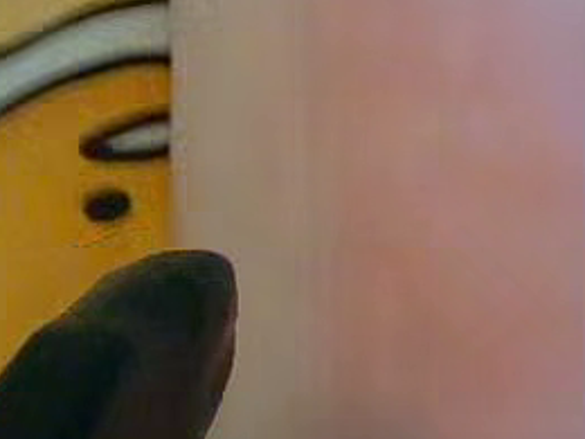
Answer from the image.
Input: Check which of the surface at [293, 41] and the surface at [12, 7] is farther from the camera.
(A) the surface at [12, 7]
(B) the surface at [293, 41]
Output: A
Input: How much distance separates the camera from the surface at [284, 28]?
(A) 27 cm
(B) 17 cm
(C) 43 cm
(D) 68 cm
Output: B
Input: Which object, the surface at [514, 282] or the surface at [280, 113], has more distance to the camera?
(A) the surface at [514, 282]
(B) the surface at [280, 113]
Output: B
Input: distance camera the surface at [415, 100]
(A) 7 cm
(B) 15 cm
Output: B
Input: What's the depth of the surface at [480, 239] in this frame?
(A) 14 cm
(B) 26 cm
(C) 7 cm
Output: A
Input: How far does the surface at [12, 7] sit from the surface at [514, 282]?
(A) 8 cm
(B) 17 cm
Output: B
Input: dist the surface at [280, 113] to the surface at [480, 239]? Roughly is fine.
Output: 5 cm
